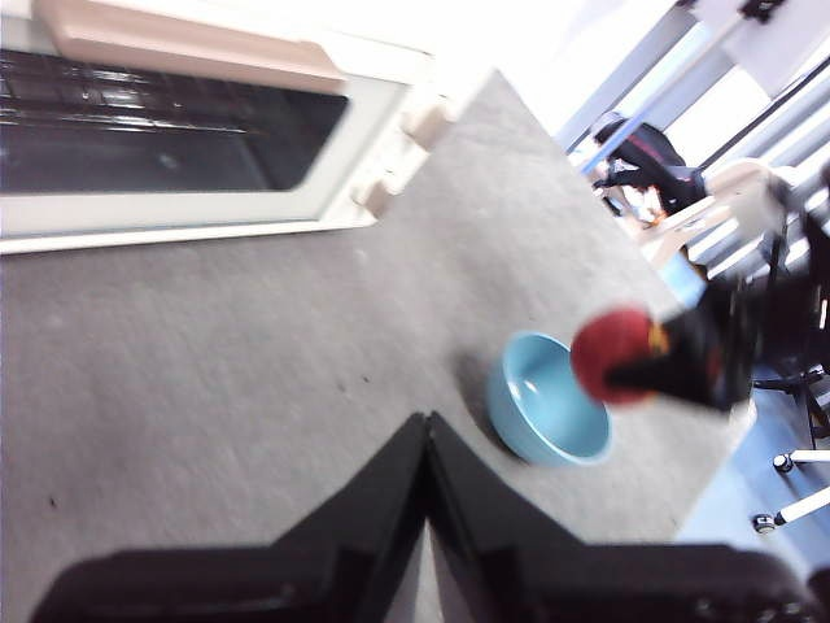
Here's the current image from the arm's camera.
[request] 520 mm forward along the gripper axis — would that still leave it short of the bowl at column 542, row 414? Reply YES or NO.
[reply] NO
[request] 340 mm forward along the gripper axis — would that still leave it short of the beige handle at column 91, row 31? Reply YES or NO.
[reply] NO
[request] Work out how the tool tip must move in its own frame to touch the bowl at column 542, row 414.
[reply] Right by 108 mm / down by 208 mm / forward by 372 mm
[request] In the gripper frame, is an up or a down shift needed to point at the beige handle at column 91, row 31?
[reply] Up
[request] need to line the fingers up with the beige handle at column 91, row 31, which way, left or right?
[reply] Left
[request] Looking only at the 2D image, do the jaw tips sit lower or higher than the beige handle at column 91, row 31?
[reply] Lower
